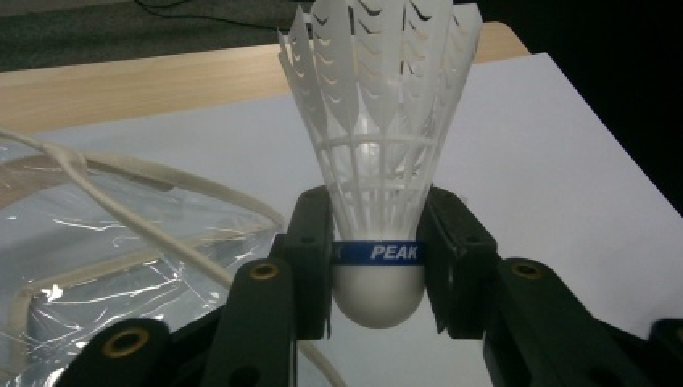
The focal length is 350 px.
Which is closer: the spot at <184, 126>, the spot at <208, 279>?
the spot at <208, 279>
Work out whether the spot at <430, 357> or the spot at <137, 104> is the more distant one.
the spot at <137, 104>
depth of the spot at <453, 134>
about 44.5 cm
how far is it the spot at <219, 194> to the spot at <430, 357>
about 23.5 cm
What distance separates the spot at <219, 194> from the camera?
about 23.5 cm
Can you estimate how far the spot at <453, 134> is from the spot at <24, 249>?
about 44.6 cm
